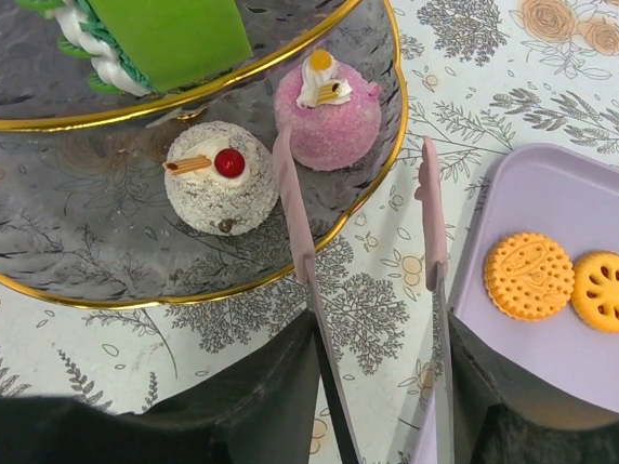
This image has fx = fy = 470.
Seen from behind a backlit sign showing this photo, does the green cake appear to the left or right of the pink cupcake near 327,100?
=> Right.
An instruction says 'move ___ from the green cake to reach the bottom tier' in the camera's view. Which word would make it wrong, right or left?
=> Right.
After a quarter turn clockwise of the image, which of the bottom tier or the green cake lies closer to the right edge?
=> The green cake.
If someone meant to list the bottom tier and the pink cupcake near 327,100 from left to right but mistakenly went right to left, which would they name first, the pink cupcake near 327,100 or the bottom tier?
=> The pink cupcake.
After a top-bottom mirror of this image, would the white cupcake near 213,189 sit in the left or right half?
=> Left.
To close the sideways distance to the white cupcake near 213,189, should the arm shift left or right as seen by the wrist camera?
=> Left.
